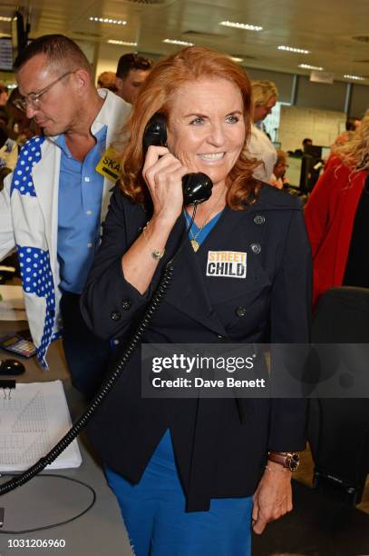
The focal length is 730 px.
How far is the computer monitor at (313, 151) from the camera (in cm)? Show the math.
Endpoints: (304, 151), (322, 151)
Actual size ≈ 32.5 cm
Size in the image = 322 - 304 = 18 px
Distance = focal length · actual size / size in the image = 730 · 32.5 / 18 = 1318.1 cm
